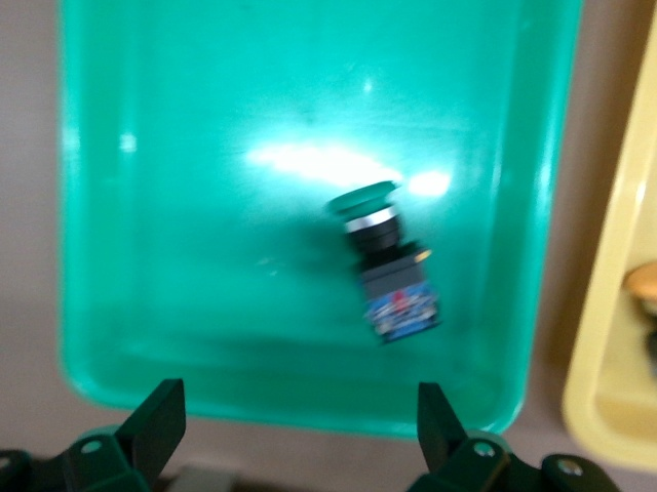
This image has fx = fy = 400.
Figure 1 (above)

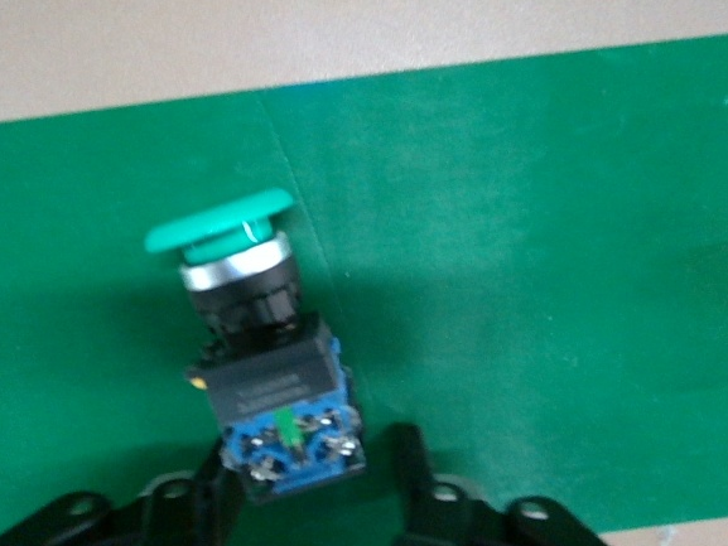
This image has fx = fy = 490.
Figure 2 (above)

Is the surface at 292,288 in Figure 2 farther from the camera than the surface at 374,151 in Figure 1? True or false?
False.
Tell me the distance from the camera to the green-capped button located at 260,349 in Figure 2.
About 12.4 centimeters.
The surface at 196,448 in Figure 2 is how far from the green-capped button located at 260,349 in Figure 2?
About 5.0 centimeters.
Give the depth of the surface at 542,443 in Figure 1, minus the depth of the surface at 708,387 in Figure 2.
8.1 centimeters.
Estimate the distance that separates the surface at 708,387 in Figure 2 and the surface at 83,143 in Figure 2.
About 20.0 centimeters.
